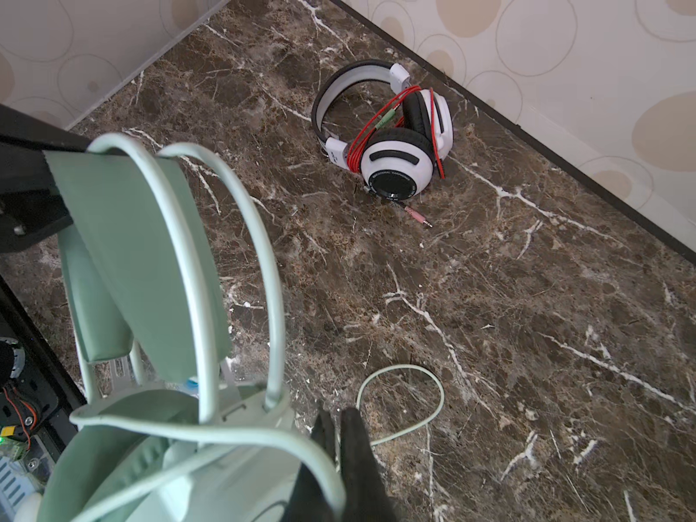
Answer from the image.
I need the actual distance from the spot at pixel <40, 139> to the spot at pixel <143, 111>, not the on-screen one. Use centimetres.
They're about 46.2 cm apart.
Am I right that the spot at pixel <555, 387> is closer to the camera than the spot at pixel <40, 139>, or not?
No
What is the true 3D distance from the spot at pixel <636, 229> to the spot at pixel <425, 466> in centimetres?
Just about 43.5 cm.
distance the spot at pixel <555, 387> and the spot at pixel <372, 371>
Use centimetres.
They're about 23.6 cm apart.
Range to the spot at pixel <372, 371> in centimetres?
It's about 39.1 cm away.
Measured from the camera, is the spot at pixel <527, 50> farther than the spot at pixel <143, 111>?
No
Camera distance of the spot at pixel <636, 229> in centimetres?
44.1 cm or so.
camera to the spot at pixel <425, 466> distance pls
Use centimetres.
About 36.5 cm from the camera.
